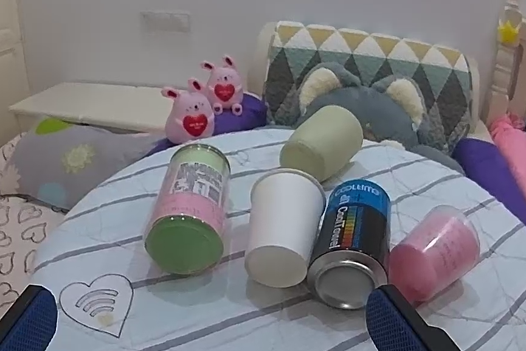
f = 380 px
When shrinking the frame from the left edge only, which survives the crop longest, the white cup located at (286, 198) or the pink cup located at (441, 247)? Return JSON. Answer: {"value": "the pink cup"}
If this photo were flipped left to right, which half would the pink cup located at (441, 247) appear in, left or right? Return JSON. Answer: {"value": "left"}
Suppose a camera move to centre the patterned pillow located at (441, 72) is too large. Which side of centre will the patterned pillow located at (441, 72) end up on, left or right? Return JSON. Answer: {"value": "left"}
